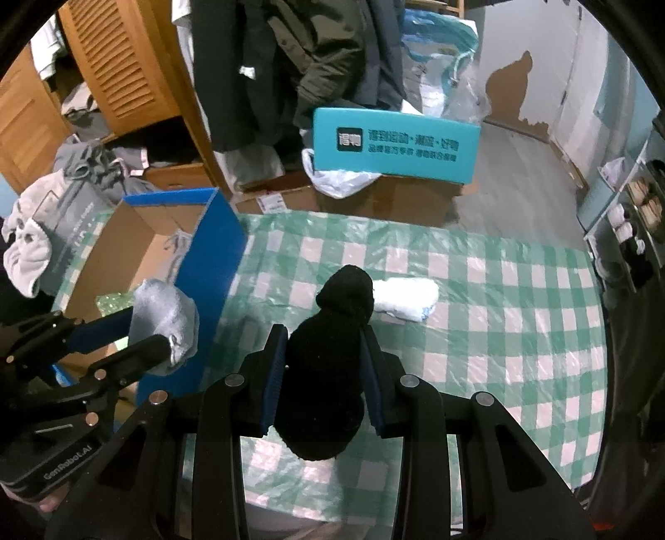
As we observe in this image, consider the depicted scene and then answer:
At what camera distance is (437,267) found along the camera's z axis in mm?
327

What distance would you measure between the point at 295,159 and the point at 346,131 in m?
0.452

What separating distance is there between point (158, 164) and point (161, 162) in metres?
0.019

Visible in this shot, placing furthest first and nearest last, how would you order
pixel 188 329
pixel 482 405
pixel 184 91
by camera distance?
1. pixel 184 91
2. pixel 188 329
3. pixel 482 405

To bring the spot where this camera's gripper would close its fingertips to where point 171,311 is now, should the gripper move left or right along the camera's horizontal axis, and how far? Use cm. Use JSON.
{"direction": "left", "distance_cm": 8.9}

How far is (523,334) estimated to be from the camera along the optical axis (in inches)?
10.47

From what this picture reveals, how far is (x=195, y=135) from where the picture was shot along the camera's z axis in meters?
0.671

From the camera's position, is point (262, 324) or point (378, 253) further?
point (378, 253)

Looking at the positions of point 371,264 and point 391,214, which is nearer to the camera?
point 371,264

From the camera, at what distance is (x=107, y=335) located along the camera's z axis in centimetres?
11.5

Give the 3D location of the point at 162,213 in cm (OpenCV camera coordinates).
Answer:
(-26.0, -8.9, 35.3)

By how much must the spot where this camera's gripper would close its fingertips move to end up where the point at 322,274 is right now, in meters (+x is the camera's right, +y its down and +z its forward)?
(-0.001, -0.029, 0.209)

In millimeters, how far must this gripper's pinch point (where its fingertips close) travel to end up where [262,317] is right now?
192

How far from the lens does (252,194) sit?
0.803 metres

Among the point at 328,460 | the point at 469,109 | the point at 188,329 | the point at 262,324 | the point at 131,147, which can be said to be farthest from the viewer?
the point at 131,147

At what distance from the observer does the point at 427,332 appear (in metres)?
0.295

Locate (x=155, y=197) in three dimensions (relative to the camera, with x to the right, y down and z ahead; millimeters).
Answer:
(-251, -107, 316)

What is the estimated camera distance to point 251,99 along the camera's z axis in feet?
1.602

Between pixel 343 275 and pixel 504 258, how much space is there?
32.1 centimetres

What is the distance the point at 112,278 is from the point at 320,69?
52.7 centimetres

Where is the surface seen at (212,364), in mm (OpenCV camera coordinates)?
(-137, 120, 285)

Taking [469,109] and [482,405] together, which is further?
[469,109]

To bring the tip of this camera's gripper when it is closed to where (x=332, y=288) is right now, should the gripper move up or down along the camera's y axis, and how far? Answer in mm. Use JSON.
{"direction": "up", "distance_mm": 27}

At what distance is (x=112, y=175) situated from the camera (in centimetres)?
71.5

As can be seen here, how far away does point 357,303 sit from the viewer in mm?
117

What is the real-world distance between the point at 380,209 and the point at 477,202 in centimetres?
53.3

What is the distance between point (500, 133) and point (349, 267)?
164.1 centimetres
